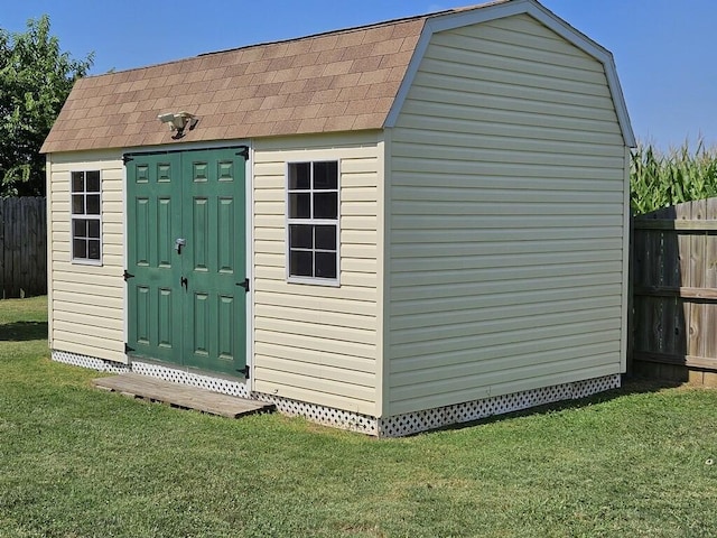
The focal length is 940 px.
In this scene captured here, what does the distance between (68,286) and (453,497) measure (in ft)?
21.2

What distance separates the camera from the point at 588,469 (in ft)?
20.7

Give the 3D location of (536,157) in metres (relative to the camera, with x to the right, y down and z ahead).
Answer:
(1.58, -0.99, 8.34)

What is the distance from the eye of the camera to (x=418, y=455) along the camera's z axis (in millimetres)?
6699

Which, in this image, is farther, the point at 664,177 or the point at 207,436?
the point at 664,177

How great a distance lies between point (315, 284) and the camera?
7691 mm

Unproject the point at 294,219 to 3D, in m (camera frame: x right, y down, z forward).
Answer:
(-0.54, -0.42, 7.91)

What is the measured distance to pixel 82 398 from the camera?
8.63 meters

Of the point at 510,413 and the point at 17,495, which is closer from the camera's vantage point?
the point at 17,495

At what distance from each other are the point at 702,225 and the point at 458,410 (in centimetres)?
339

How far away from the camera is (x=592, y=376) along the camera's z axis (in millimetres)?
9023

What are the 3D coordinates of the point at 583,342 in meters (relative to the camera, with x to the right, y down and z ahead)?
(2.13, 0.70, 8.90)

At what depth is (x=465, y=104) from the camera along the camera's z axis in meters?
7.70

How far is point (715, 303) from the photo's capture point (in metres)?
9.27

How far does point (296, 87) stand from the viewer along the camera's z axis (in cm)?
805

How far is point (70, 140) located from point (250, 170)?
10.6ft

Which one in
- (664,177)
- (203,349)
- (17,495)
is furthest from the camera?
(664,177)

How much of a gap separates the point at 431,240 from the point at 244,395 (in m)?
2.35

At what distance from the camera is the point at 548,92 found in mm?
8469

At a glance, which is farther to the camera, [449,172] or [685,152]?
[685,152]

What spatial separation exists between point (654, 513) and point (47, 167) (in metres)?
8.12

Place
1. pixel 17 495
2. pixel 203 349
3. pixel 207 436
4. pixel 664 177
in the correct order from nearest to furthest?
1. pixel 17 495
2. pixel 207 436
3. pixel 203 349
4. pixel 664 177

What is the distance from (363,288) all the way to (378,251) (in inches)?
13.2
